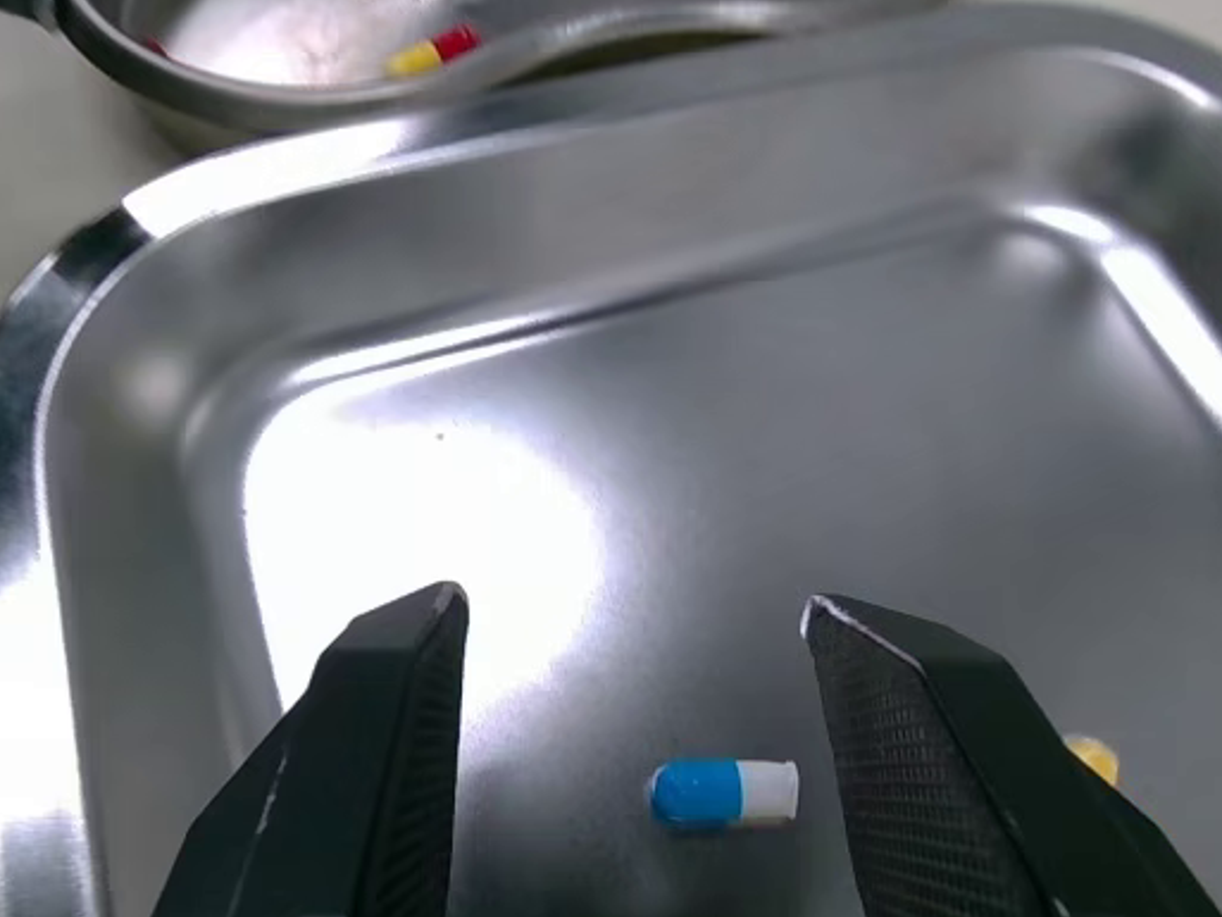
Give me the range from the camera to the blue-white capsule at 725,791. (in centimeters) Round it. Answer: 12 cm.
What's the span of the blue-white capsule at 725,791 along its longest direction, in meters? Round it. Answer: 0.02 m.
